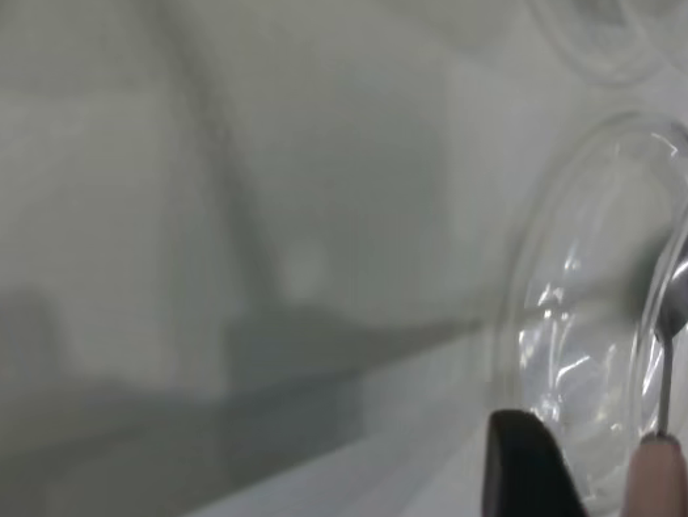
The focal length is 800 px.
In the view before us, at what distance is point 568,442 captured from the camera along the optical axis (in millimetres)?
187

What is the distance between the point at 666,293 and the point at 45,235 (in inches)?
6.72

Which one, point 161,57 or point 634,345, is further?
point 634,345

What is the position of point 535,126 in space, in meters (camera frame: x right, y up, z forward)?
(0.037, 0.026, 0.158)

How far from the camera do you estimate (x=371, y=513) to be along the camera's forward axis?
143 mm

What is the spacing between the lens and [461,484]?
16.1cm

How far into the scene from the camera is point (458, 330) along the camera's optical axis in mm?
152

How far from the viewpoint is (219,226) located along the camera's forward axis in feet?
0.354

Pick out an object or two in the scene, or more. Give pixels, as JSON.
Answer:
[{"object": "pink spoon", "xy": [658, 487]}]

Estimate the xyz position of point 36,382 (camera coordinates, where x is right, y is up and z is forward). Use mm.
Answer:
(-36, -14, 93)

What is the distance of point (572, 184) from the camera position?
17.1cm

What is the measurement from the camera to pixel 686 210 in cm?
21.5

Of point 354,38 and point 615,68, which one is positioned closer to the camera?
point 354,38

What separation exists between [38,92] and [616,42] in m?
0.128

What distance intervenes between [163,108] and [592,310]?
0.399ft

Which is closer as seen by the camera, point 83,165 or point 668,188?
point 83,165

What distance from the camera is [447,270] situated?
0.478 ft

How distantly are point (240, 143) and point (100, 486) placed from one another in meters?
0.048
